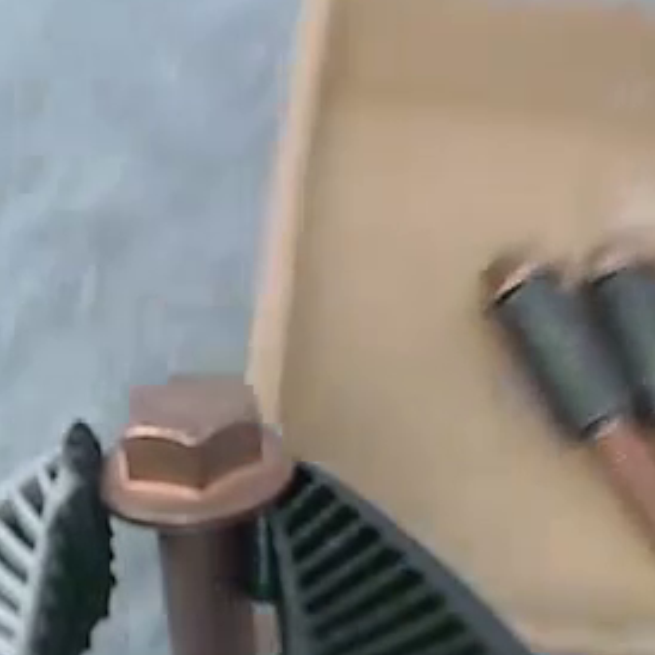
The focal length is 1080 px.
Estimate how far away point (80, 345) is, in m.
0.245
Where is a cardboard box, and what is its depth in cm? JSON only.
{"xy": [464, 125], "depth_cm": 28.4}
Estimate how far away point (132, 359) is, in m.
0.244
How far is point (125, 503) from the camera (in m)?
0.109
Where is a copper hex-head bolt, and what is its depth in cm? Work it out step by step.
Pixel: (543, 321)
Edges: (557, 425), (624, 384)
Size in the image = √((624 − 557)² + (425 − 384)²) = 79 px
Real size ≈ 1.6 cm
Depth = focal length × real size / size in the image = 1080 × 1.6 / 79 = 21.9 cm
